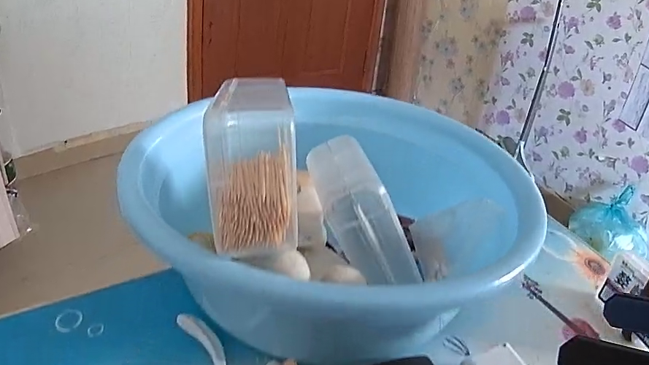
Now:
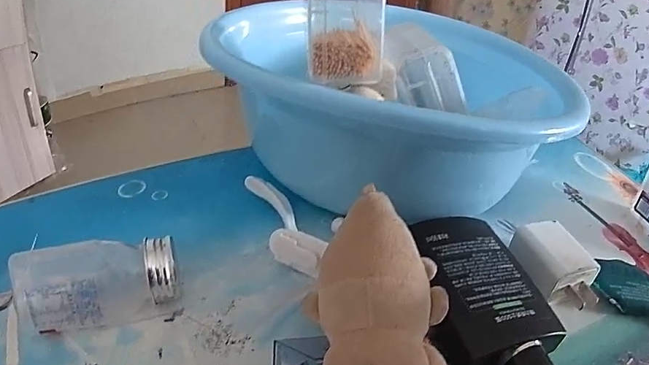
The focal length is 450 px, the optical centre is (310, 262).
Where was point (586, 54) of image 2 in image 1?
[552, 88]
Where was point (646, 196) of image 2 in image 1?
[611, 283]
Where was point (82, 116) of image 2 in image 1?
[47, 172]
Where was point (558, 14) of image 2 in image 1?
[522, 48]
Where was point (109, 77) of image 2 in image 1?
[72, 131]
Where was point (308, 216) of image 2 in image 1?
[241, 358]
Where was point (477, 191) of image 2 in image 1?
[415, 334]
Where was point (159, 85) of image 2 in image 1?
[123, 138]
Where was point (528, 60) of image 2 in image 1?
[482, 152]
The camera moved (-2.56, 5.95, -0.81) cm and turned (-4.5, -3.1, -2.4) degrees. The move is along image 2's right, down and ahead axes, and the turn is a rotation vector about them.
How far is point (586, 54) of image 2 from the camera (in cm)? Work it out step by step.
Same point in image 1: (552, 88)
Lens distortion: too large to triangulate
Depth ≈ 121.6 cm
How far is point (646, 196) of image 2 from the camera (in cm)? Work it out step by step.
Same point in image 1: (611, 283)
Lens distortion: too large to triangulate
Depth ≈ 29.2 cm
